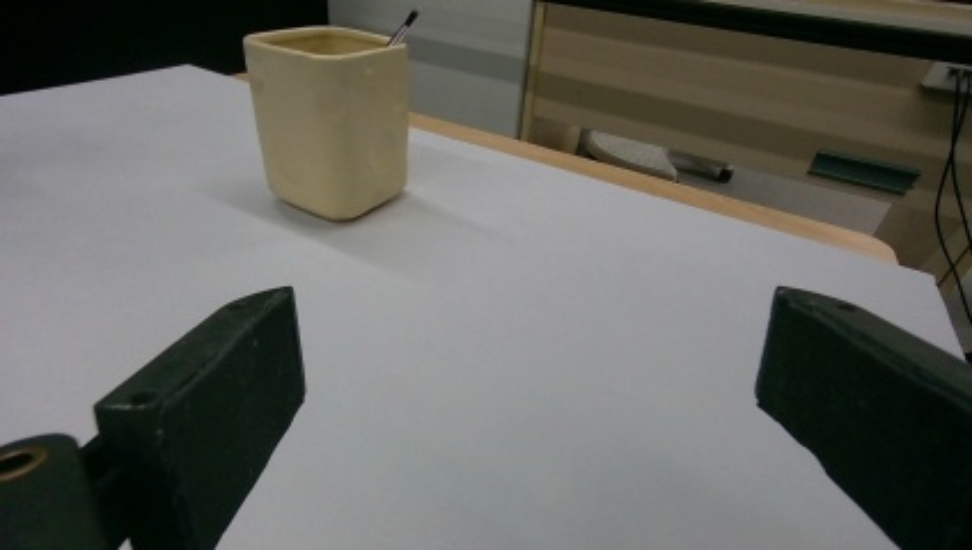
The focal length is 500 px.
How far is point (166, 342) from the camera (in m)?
0.237
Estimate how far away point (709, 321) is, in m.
0.286
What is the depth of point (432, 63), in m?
1.610
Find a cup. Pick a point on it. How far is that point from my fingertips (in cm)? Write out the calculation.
Where the fingertips would meet: at (524, 303), depth ≈ 11.2 cm
Cup: at (328, 79), depth ≈ 28.3 cm
Ahead = object depth − fingertip depth = 28.3 − 11.2 = 17.1 cm
Right of the fingertips ≈ -9.8 cm
Down from the fingertips ≈ -11.8 cm
Straight-line distance = √(ahead² + right² + down²) = √(17.1² + (-9.8)² + (-11.8)²) = 23.0 cm
